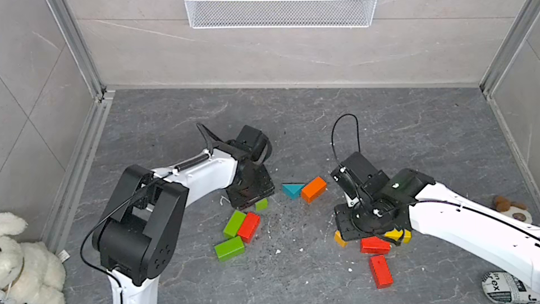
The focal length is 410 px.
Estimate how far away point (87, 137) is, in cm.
116.8
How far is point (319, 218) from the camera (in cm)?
96.4
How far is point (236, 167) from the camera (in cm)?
71.7
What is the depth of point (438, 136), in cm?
112.2
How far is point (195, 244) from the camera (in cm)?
92.2
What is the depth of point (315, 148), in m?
1.097
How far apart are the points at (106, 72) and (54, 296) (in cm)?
65.1
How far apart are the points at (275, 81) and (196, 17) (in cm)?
36.4
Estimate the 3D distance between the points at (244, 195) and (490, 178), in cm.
63.5
